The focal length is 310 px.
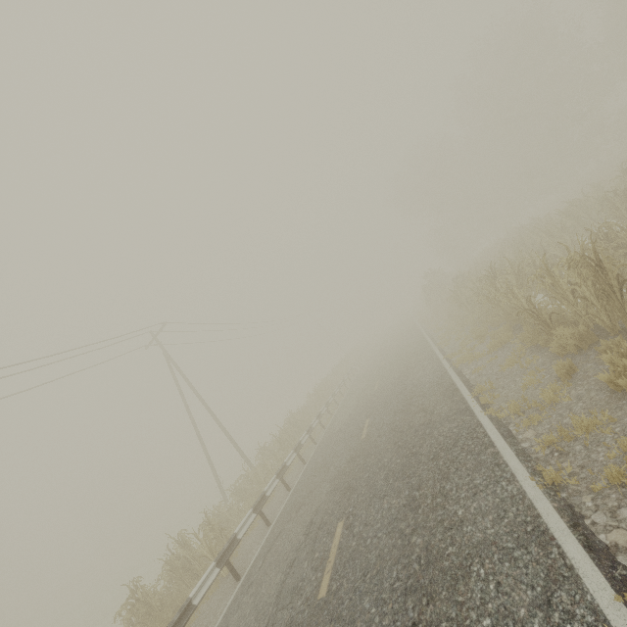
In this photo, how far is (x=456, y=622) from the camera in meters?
3.24

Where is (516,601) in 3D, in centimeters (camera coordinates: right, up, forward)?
(197, -279, 304)

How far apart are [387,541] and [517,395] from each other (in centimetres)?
404

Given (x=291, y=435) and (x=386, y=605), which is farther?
(x=291, y=435)

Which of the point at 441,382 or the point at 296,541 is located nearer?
the point at 296,541

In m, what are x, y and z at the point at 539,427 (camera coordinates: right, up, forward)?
(3.82, -1.93, 5.30)

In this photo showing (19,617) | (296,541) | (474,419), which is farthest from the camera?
(19,617)

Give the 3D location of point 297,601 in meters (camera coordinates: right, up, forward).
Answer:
(-0.28, -4.93, 5.38)

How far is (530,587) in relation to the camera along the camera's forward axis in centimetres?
307

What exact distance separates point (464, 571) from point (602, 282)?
540cm

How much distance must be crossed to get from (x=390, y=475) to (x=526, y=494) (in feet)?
10.8

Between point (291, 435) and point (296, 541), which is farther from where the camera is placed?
point (291, 435)

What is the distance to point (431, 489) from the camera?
5.51m

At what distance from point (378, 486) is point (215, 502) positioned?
28.7 meters

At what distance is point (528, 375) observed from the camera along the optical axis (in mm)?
7070

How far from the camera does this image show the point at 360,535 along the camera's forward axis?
18.9ft

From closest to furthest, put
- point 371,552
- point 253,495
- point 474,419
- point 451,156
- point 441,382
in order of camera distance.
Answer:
point 371,552 < point 474,419 < point 441,382 < point 253,495 < point 451,156

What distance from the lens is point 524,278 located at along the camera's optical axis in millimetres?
10859
